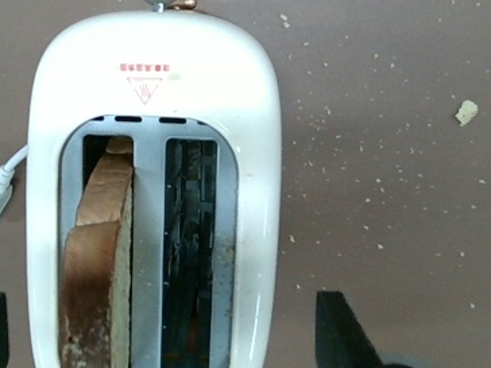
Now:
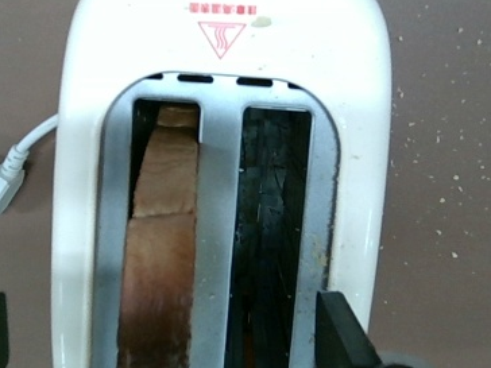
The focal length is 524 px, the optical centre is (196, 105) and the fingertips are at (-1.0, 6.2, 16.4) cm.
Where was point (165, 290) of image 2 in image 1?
[91, 276]
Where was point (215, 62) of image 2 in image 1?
[141, 107]
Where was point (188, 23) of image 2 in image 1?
[119, 79]
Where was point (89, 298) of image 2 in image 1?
[55, 288]
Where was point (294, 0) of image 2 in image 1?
[198, 59]
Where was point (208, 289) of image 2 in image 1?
[146, 278]
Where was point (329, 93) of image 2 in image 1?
[228, 128]
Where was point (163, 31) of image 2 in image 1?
[102, 85]
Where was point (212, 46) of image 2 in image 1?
[138, 95]
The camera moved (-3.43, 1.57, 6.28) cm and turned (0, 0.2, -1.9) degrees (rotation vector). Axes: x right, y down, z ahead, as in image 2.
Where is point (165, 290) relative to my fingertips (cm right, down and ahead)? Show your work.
Match in image 1: (91, 276)
Lens distortion: small
Corrected for the turn = (91, 276) rotated by (0, -0.2, 1.9) degrees = (83, 273)
Shift in x = 83 - 165 = -82 px
Pixels from centre = 83 - 196 = -113 px
Depth = (focal length * move right - pixels from centre * move ahead) / shift = (524 * (-3.43) - (-113) * 6.28) / (-82) = (-1797.32 - (-709.64)) / (-82) = -1087.68 / (-82) = 13.3 cm
Right of the camera = (x - centre x) * depth / focal length = (165 - 196) * 13.3 / 524 = -0.8 cm
Down from the camera = (y - centre y) * depth / focal length = (290 - 105) * 13.3 / 524 = 4.7 cm
Offset = (right, down, depth) - fingertips = (-0.8, 4.7, 13.3) - (-1.0, 6.2, 16.4) = (0.2, -1.5, -3.1) cm
If I closed now, would that point be between the fingertips? maybe
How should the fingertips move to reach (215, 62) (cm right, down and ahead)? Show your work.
Match in image 1: (141, 107)
Lens distortion: small
Corrected for the turn = (141, 107) rotated by (0, -0.2, 1.9) degrees = (139, 105)
Shift in x = 139 - 215 = -76 px
Pixels from centre = 139 - 196 = -57 px
Depth = (focal length * move right - pixels from centre * move ahead) / shift = (524 * (-3.43) - (-57) * 6.28) / (-76) = (-1797.32 - (-357.96)) / (-76) = -1439.36 / (-76) = 18.9 cm
Right of the camera = (x - centre x) * depth / focal length = (215 - 196) * 18.9 / 524 = 0.7 cm
Down from the camera = (y - centre y) * depth / focal length = (62 - 105) * 18.9 / 524 = -1.6 cm
Offset = (right, down, depth) - fingertips = (0.7, -1.6, 18.9) - (-1.0, 6.2, 16.4) = (1.7, -7.8, 2.5) cm
If I closed now, would that point be between the fingertips? no
